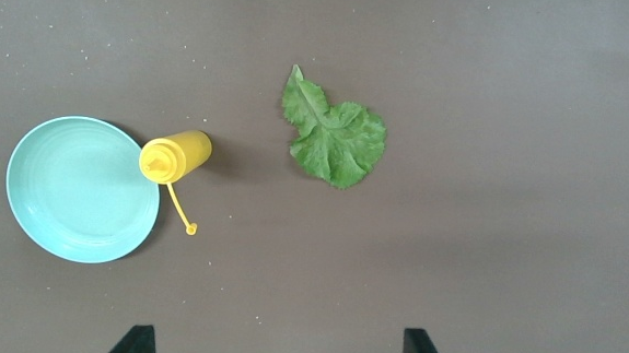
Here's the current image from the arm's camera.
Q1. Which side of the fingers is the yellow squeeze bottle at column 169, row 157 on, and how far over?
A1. left: 128 millimeters

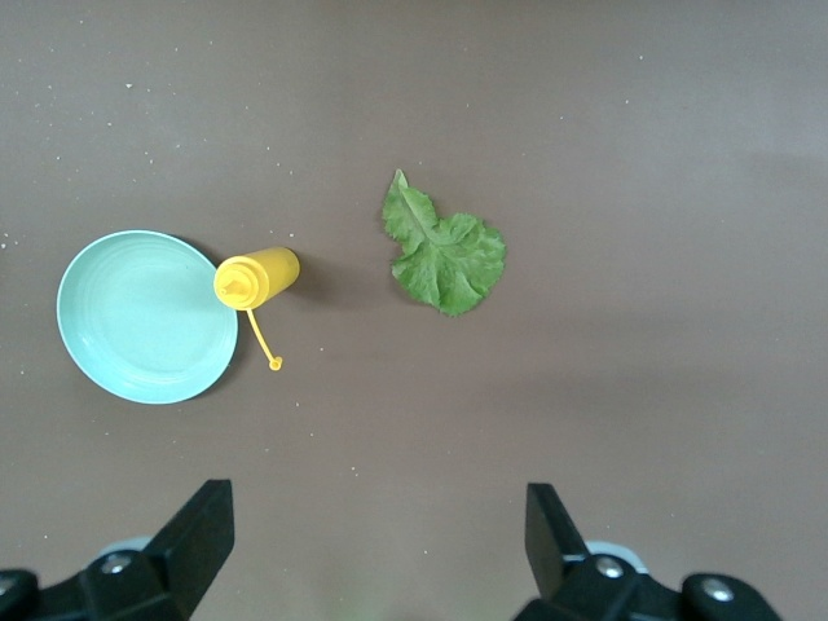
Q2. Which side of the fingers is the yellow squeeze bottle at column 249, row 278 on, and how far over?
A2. left: 129 millimeters

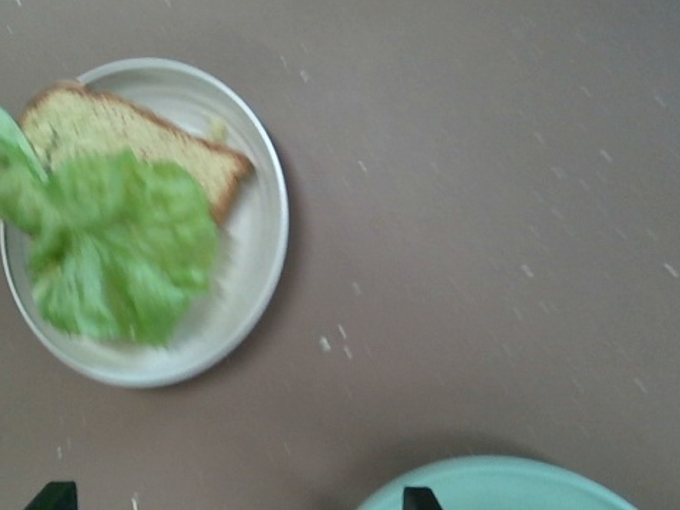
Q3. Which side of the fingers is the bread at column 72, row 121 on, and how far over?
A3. left: 116 millimeters

